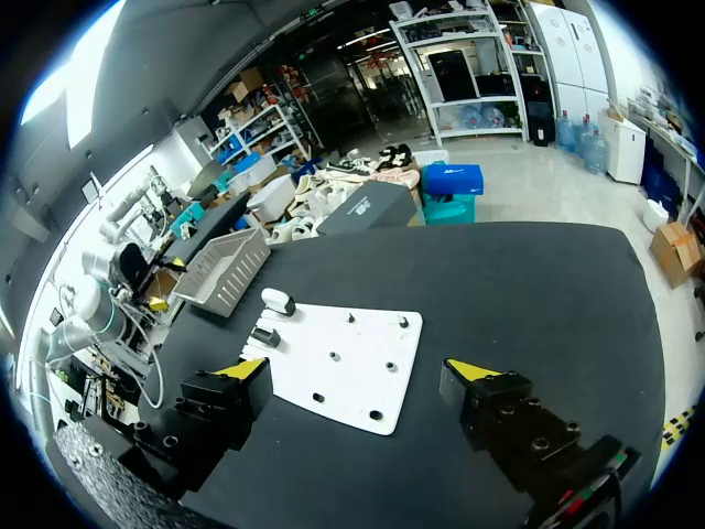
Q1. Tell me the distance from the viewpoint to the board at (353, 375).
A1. approximately 27.0 centimetres

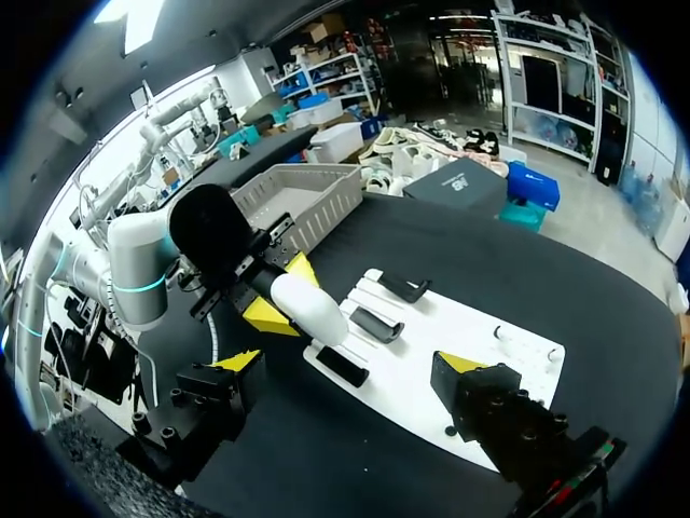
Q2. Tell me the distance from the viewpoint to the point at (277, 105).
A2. approximately 309.2 centimetres

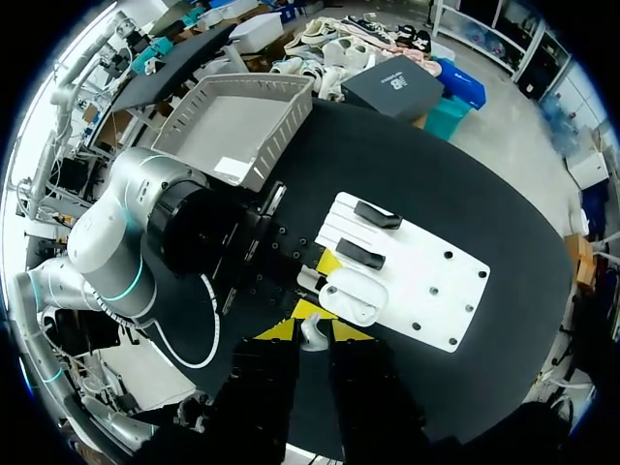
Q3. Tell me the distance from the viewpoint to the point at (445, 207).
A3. approximately 28.8 centimetres

